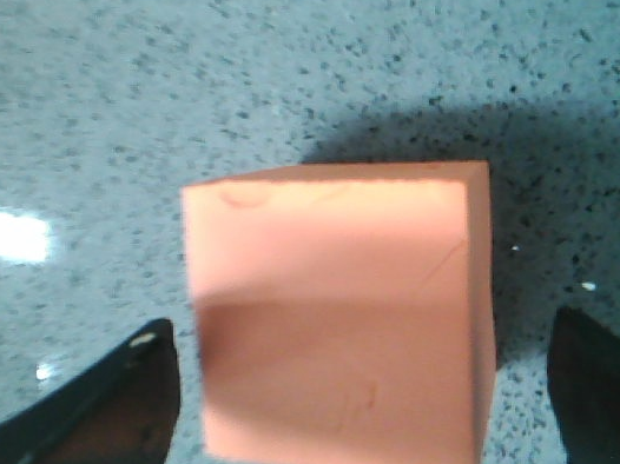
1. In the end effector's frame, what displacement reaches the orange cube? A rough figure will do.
Left by 0 in, up by 1 in, back by 0 in
